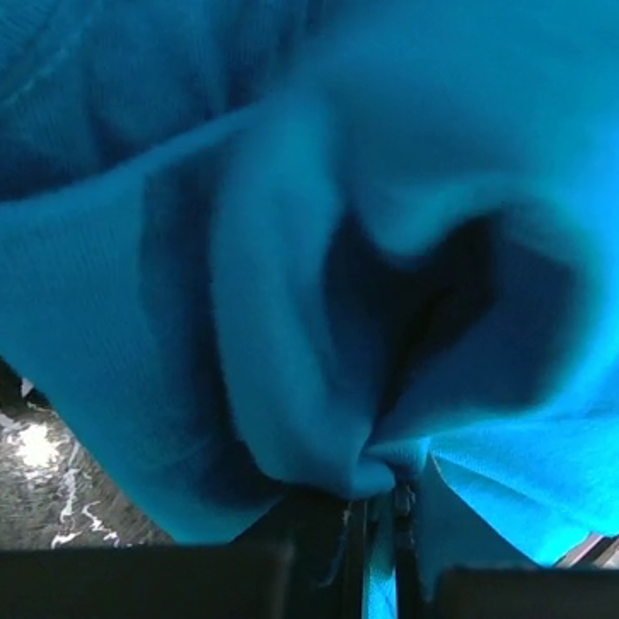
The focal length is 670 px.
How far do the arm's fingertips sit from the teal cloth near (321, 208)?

About 7.4 cm.

